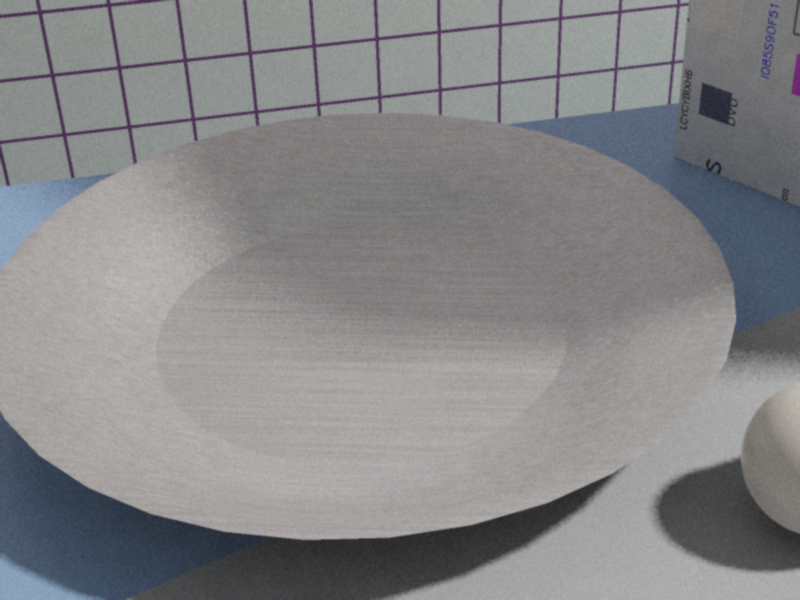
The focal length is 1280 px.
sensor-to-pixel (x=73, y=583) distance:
28.9 cm.
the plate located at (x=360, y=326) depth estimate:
35.7 cm.
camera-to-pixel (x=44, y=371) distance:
32.4 cm.
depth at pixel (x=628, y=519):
29.7 cm.
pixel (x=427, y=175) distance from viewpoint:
41.2 cm.
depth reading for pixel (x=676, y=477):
30.8 cm.
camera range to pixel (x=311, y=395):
33.3 cm.
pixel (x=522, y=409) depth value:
32.5 cm.
